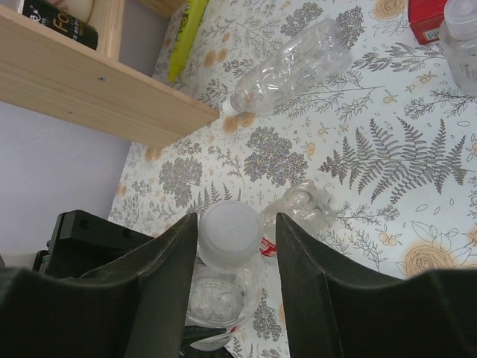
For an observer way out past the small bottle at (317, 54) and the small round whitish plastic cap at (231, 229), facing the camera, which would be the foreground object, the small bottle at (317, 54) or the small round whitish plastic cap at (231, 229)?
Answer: the small bottle
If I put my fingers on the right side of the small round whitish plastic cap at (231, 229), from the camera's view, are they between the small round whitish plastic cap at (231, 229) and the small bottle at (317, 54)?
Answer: yes
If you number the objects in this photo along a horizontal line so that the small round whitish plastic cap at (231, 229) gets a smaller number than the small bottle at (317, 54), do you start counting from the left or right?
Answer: left
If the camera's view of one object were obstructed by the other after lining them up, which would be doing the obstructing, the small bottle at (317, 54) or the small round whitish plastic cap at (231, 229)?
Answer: the small round whitish plastic cap
